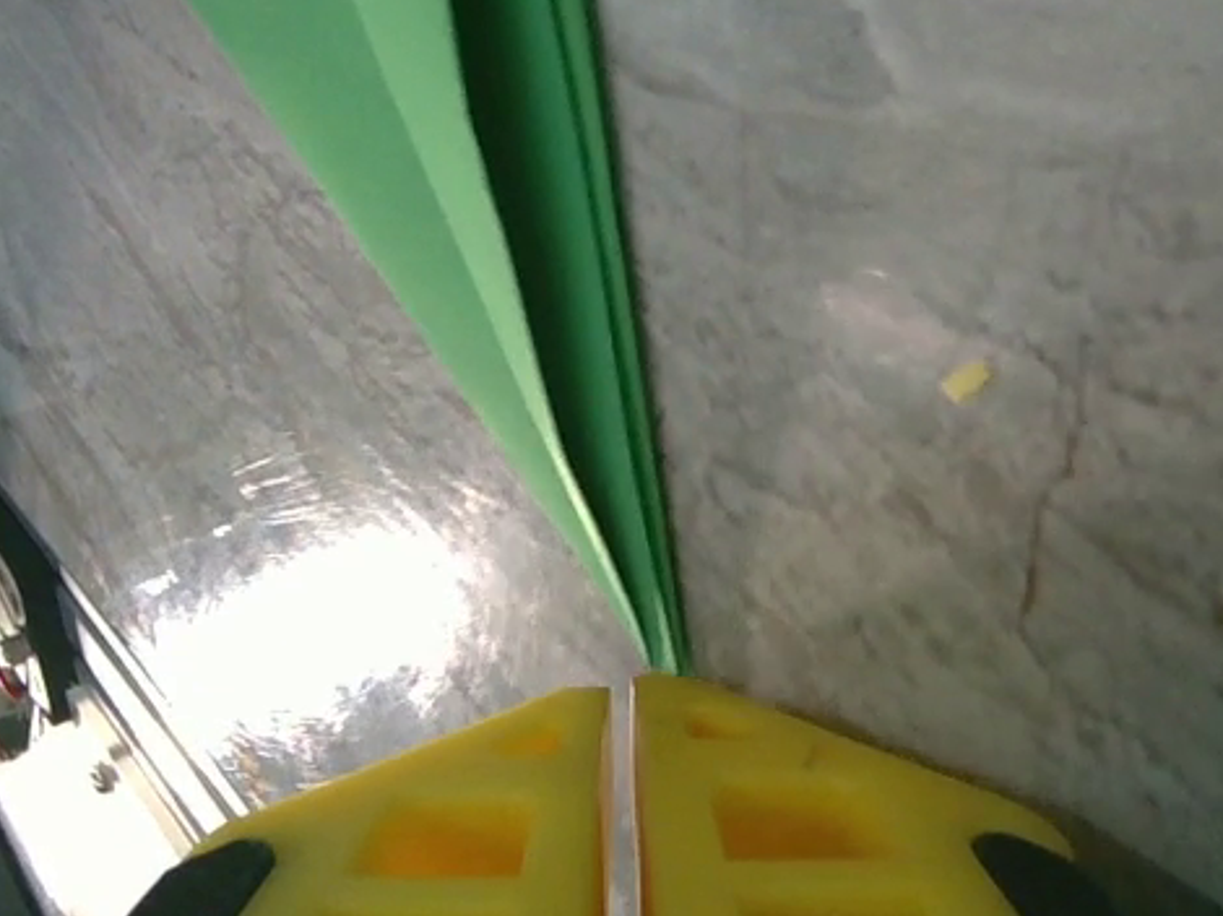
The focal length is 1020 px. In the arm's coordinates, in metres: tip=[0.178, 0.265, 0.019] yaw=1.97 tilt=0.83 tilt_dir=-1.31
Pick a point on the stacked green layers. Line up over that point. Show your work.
Stacked green layers: at (480, 162)
Going straight down, the gripper lands at: (673, 696)
Gap right in the picture ≈ -0.020 m
Gap up in the picture ≈ 0.050 m
Picture right, in the arm's axes = (cos(yaw), sin(yaw)) = (cos(1.97), sin(1.97)) = (-0.389, 0.921)
Picture up, in the arm's axes = (-sin(yaw), cos(yaw)) = (-0.921, -0.389)
Move = gap right * picture right + gap up * picture up = -0.020 * (-0.389, 0.921) + 0.050 * (-0.921, -0.389) = (-0.038, -0.038) m
New position = tip + move = (0.178, 0.265) + (-0.038, -0.038) = (0.140, 0.227) m
Length of the move = sqrt((-0.038)^2 + (-0.038)^2) = 0.054 m
Lined up already (within 0.02 m)? 0.054 >= 0.02, so no
